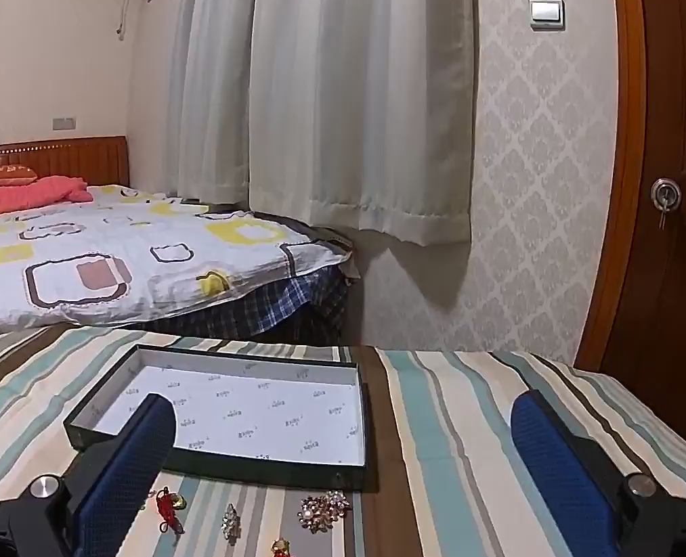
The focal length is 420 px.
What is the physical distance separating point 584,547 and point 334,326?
50.01 inches

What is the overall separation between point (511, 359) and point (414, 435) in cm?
30.3

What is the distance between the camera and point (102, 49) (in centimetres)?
224.0

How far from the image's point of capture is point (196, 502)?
0.332 meters

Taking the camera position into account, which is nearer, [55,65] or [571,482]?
[571,482]

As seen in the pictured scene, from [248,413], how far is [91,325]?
1.619 ft

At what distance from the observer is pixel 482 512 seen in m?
0.340

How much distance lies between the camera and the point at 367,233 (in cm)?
123.2

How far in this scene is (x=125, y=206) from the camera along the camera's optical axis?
172.9cm

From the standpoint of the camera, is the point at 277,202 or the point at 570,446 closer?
the point at 570,446

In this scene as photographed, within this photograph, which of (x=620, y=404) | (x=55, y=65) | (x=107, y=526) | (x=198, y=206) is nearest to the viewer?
(x=107, y=526)

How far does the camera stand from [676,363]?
67.1 cm

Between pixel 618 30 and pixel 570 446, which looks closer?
pixel 570 446

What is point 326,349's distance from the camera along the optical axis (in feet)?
2.290

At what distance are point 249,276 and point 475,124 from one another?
2.256 feet

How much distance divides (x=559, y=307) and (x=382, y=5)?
3.013 ft

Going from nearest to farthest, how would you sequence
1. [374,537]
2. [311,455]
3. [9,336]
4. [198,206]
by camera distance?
[374,537] < [311,455] < [9,336] < [198,206]

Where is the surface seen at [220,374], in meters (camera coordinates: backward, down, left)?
(-0.560, 0.136, 0.174)

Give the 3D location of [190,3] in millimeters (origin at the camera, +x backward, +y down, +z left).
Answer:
(-1569, -1324, 725)

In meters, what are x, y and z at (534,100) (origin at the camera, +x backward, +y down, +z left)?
(-0.824, -0.413, -0.444)

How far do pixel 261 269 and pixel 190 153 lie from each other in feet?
2.909

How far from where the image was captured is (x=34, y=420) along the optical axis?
0.388m

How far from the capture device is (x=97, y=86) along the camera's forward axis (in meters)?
2.321
